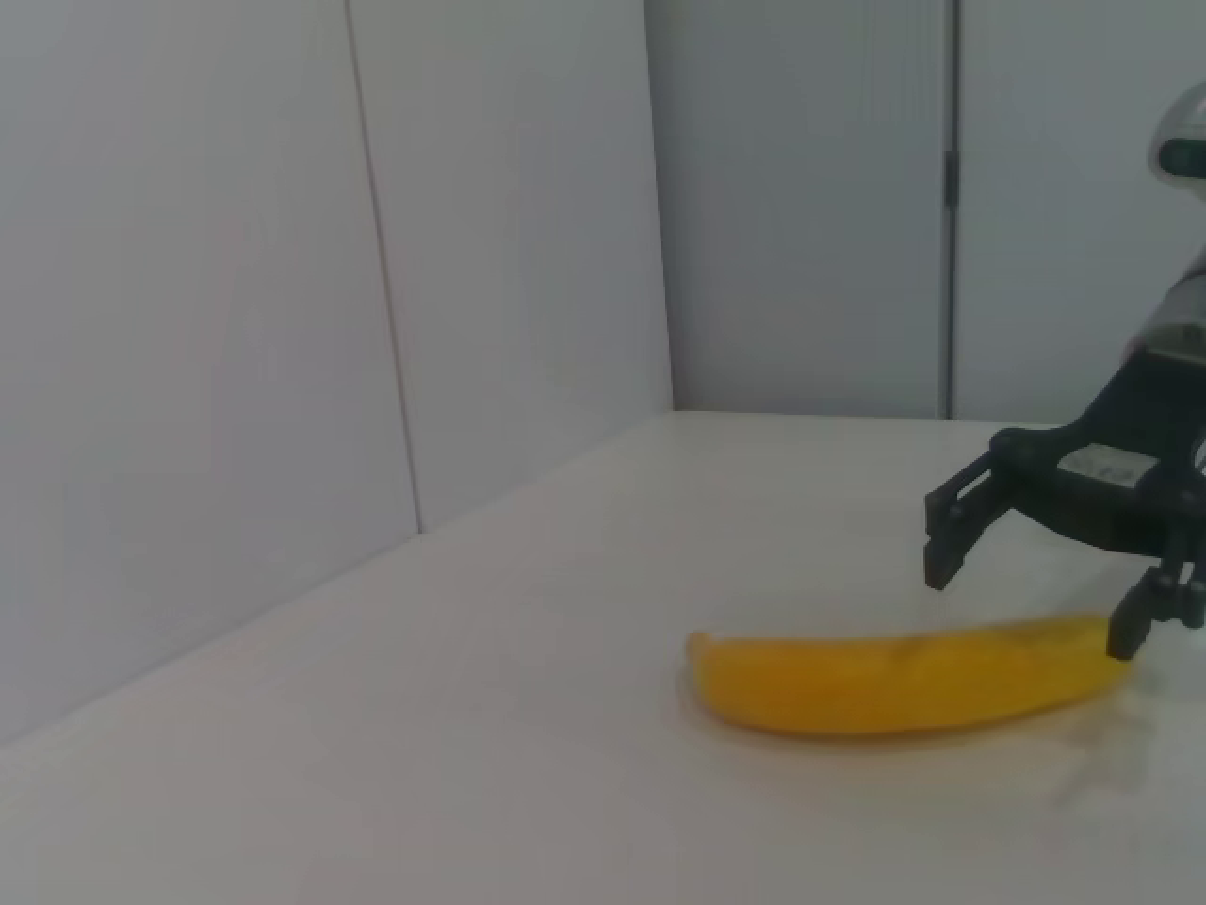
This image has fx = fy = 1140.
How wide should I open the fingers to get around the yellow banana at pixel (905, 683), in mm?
It measures about 37mm.
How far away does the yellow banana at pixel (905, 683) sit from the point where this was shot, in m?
The camera is 0.436m from the yellow banana at pixel (905, 683).
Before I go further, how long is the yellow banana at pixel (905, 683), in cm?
I make the yellow banana at pixel (905, 683) about 17.1cm.
